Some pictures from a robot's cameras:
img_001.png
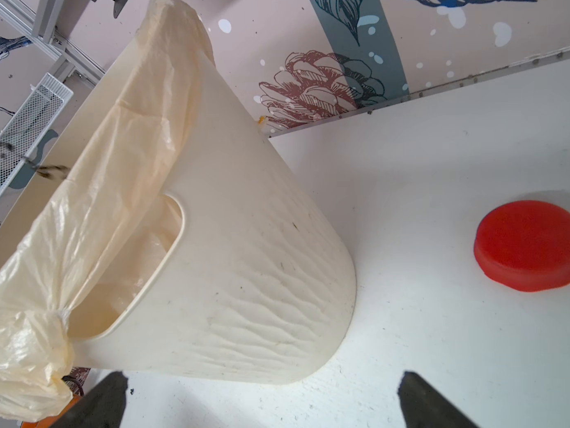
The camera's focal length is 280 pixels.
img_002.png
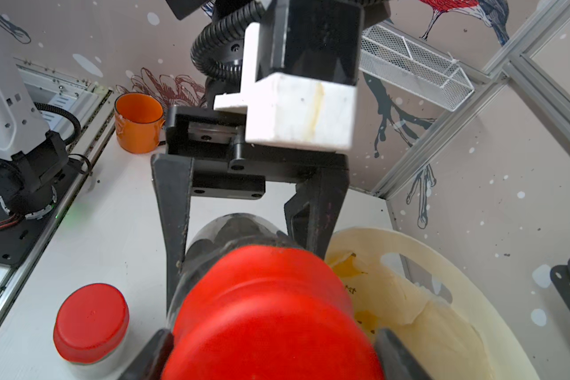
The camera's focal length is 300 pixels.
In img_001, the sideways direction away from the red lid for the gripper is left.
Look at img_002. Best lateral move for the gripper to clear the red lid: right.
